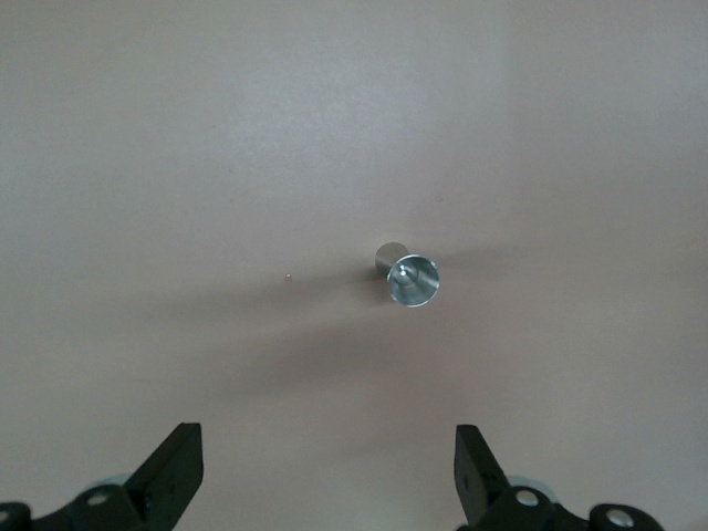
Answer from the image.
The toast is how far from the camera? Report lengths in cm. This photo doesn't show any toast.
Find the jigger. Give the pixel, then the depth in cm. (412, 278), 40.0 cm
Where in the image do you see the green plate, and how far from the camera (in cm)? I can't see the green plate here.
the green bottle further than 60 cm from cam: I can't find the green bottle in this picture.
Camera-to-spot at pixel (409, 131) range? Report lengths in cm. Estimated at 47.4 cm.
